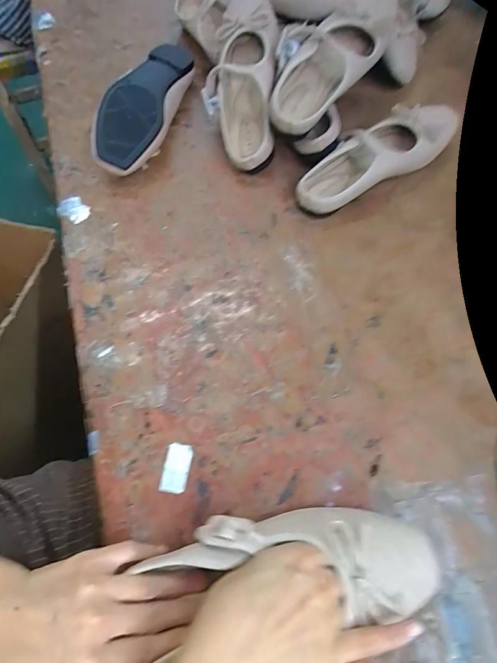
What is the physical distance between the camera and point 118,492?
0.326 meters

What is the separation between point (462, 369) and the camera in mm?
379

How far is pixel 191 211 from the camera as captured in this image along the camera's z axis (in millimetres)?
460

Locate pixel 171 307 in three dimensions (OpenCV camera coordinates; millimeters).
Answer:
(-85, -26, 407)

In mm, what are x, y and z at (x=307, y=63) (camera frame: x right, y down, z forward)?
(74, -333, 460)

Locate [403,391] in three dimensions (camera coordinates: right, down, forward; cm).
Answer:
(15.5, 6.0, 36.9)

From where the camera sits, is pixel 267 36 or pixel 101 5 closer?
pixel 267 36

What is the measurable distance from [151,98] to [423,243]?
0.388 metres

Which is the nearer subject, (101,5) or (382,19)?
(382,19)

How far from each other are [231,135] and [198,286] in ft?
0.757

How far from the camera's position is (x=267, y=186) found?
47.9cm

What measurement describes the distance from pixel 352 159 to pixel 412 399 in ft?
1.036

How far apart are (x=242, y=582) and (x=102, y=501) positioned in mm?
148

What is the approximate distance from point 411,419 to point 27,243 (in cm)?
74.2

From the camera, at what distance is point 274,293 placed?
0.414 meters

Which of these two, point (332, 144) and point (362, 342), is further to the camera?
point (332, 144)

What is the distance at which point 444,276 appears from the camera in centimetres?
42.6

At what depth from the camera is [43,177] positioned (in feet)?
4.203

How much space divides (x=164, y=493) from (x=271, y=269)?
10.15 inches

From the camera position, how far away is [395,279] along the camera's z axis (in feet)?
1.390

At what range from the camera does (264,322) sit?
398 mm

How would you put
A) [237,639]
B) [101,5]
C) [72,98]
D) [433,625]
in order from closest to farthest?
1. [237,639]
2. [433,625]
3. [72,98]
4. [101,5]

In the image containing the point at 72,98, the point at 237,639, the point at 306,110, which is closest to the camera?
the point at 237,639
